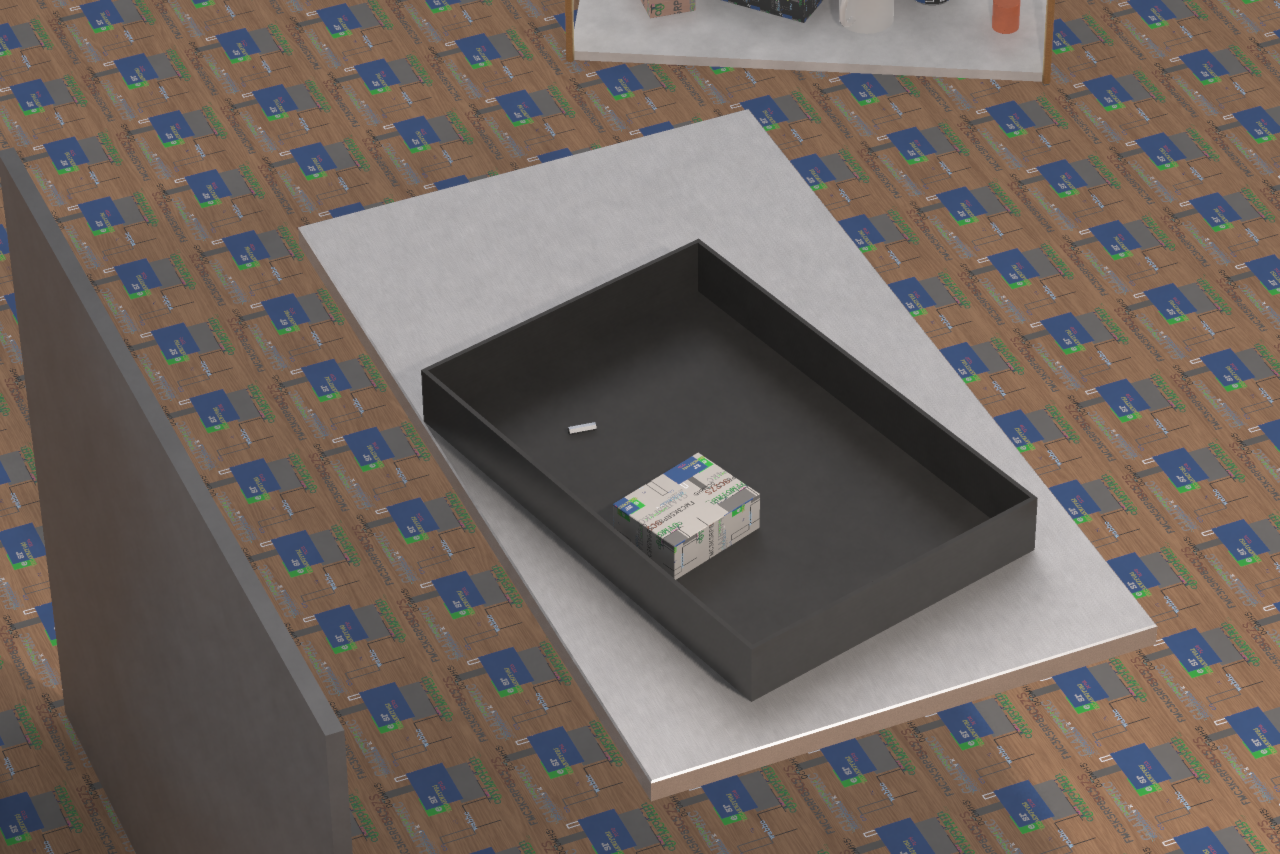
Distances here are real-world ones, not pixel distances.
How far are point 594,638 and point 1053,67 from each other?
2247 mm

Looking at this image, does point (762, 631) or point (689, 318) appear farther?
point (689, 318)

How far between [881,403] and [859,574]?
25.0 centimetres

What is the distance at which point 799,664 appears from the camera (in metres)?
4.859

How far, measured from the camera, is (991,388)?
6318 millimetres

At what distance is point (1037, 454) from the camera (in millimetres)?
6207

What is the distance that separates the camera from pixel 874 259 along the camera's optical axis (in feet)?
21.487

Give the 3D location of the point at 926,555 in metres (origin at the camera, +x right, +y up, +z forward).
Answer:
(0.308, -0.138, 4.906)

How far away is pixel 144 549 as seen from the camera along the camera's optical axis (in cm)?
508.2

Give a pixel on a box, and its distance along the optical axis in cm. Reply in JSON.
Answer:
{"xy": [688, 515], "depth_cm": 499.5}

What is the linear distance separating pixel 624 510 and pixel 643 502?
0.025 metres

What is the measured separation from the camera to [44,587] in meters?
6.013

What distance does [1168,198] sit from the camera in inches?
262.08

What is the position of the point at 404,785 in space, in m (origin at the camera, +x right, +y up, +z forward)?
(-0.295, -0.450, 5.715)

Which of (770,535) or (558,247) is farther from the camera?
(558,247)

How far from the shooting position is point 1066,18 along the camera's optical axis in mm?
7019

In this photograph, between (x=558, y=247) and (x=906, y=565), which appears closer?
(x=906, y=565)

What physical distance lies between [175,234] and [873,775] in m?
1.497
